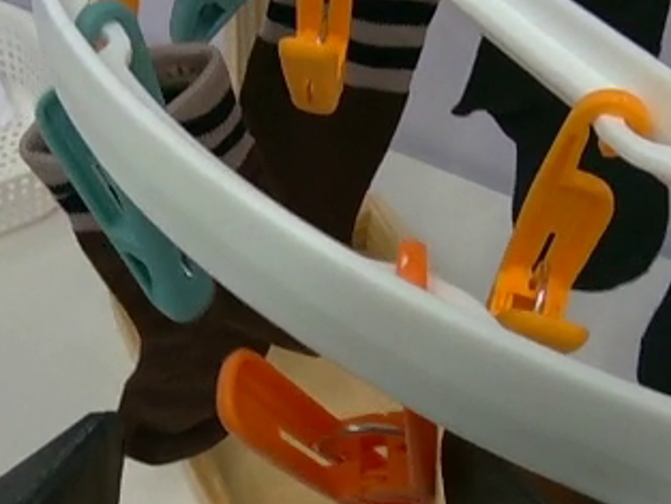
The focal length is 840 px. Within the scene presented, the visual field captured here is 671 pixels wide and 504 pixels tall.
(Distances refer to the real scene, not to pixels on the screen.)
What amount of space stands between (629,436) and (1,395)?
23.60 inches

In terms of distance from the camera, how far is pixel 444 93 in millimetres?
762

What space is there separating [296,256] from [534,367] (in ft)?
0.110

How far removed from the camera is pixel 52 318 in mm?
662

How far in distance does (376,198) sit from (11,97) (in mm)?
367

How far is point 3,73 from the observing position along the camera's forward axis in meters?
0.805

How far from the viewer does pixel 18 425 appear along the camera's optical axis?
60.0cm

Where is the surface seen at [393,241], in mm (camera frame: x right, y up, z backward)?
(47, 8, -696)

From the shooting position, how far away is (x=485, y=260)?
74.3 centimetres

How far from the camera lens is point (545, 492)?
102 millimetres

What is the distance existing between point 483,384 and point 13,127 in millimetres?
769

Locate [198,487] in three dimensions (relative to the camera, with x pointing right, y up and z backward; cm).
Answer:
(-9.5, -16.3, -56.5)

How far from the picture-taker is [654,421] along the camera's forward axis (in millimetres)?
92

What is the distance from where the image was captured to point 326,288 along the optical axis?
4.29 inches

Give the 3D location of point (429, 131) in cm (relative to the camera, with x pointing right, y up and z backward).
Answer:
(8.7, 11.1, -79.9)

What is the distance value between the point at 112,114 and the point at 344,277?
5.0 centimetres

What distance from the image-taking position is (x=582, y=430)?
3.80 inches
